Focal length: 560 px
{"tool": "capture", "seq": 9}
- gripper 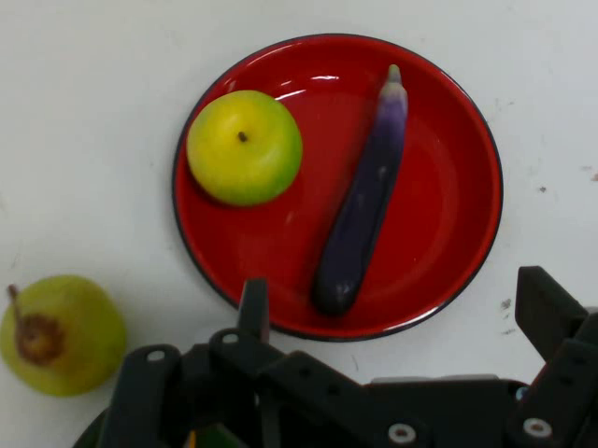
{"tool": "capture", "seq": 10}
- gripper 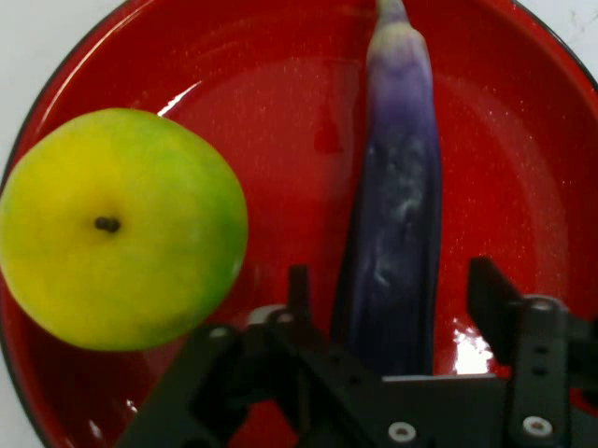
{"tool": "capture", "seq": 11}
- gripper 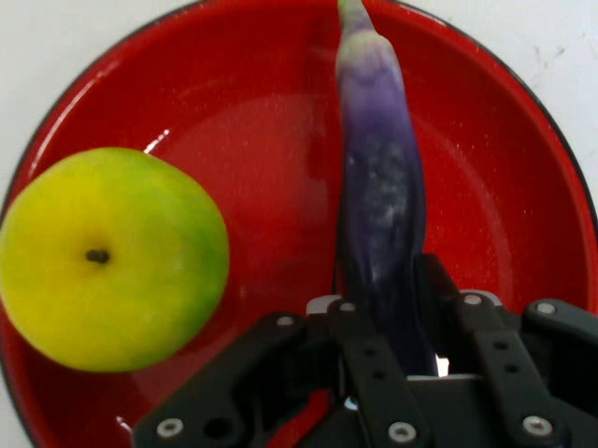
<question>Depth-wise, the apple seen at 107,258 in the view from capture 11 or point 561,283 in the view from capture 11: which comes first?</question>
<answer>the apple seen at 107,258 in the view from capture 11</answer>
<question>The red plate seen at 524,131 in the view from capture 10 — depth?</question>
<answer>23.9 cm</answer>
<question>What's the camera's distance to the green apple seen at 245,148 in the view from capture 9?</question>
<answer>38.7 cm</answer>
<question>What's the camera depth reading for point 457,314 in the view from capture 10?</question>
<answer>23.3 cm</answer>
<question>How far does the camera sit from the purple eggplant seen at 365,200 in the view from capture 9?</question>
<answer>40.0 cm</answer>
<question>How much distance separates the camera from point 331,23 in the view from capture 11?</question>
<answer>25.2 cm</answer>
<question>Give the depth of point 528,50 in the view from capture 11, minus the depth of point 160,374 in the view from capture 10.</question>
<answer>4.7 cm</answer>
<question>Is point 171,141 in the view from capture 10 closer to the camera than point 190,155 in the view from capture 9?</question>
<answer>yep</answer>
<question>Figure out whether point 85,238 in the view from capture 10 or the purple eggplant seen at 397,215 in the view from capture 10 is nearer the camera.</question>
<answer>point 85,238 in the view from capture 10</answer>
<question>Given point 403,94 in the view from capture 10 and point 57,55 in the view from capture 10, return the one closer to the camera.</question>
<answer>point 403,94 in the view from capture 10</answer>
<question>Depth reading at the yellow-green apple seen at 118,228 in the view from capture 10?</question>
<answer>17.6 cm</answer>
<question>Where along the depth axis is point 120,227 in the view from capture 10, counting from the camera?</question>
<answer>17.6 cm</answer>
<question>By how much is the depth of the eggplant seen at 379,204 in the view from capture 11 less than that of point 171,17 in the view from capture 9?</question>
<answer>31.1 cm</answer>
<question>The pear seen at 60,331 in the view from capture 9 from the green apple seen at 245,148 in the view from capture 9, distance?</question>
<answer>16.3 cm</answer>
